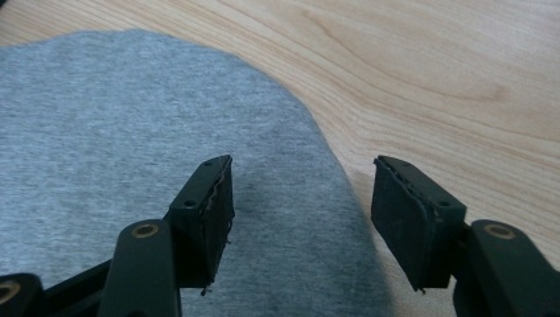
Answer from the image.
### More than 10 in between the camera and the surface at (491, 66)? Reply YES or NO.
NO

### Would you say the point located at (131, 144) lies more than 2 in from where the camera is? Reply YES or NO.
YES

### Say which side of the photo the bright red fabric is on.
The fabric is grey, not red; it's on the left.

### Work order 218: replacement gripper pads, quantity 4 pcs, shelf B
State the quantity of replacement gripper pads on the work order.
4 pcs

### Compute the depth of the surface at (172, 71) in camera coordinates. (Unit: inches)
4.9 in

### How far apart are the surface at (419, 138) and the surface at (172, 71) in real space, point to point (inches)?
4.3 in

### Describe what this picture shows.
A piece of grey fabric with a curved edge lies on a light wooden surface, with two black gripper fingers in the foreground.

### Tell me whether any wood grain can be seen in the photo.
Yes, wood grain is visible.

